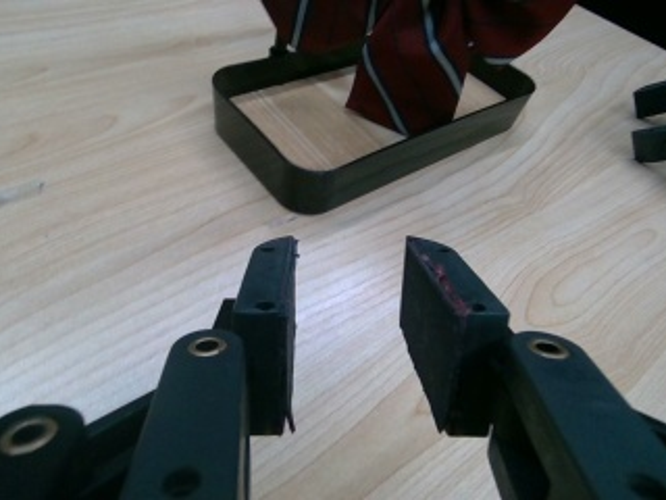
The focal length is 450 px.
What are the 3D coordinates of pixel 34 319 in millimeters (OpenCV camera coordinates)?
(-117, 27, 170)

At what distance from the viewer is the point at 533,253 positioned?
9.74 inches

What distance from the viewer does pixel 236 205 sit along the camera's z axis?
0.23 metres

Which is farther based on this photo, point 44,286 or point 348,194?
point 348,194

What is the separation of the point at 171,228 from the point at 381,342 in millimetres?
111

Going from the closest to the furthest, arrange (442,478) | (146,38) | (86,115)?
(442,478) → (86,115) → (146,38)

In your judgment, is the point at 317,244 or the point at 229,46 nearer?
the point at 317,244

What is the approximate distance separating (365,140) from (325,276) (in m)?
0.10

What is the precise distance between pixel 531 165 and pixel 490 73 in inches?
3.14

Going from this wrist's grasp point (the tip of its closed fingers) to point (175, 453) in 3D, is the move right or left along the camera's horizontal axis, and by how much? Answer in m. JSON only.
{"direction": "left", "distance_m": 0.020}

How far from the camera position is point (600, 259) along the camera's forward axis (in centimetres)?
25.5

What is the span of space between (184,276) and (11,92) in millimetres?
165

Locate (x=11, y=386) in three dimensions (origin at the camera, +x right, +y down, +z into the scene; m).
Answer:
(-0.115, 0.049, 0.153)

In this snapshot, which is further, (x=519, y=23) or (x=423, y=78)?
(x=423, y=78)

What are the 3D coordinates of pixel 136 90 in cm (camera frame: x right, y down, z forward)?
(-12.1, -9.8, 27.0)

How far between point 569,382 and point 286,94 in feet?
0.83

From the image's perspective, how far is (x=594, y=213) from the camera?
0.916ft

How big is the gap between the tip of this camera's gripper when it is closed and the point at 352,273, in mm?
102

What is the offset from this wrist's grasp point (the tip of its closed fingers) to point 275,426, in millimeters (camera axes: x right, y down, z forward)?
(-13, 24, -33)

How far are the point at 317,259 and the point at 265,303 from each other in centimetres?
13.9

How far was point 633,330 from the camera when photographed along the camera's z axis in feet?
0.74

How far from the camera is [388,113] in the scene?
0.27 m

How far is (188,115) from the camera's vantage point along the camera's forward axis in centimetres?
26.4

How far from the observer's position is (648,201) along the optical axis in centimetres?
29.8

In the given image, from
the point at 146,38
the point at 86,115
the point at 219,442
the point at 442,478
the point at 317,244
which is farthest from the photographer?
the point at 146,38

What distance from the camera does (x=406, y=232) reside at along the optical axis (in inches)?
9.40

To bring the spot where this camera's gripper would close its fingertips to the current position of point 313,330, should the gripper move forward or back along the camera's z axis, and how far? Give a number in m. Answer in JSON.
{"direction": "forward", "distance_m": 0.078}
